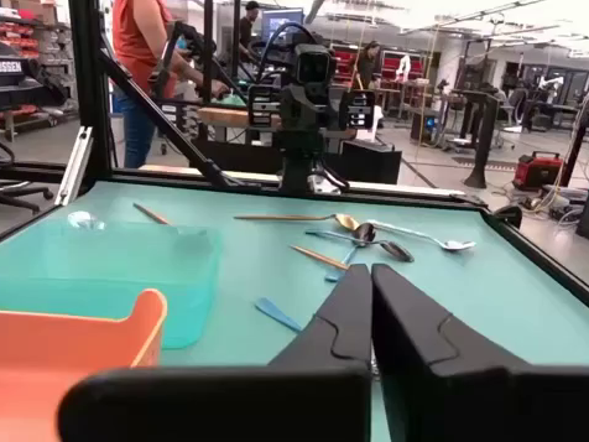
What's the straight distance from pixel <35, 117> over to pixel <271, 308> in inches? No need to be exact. ~236 inches
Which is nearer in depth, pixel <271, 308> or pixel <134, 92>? Pixel <271, 308>
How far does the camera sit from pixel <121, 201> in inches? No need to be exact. ~27 inches
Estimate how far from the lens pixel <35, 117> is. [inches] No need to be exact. ~208 inches
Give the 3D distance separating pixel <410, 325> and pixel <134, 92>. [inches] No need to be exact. ~29 inches
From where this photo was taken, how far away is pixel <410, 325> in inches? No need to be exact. ~3 inches
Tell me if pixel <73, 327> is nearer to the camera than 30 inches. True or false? True
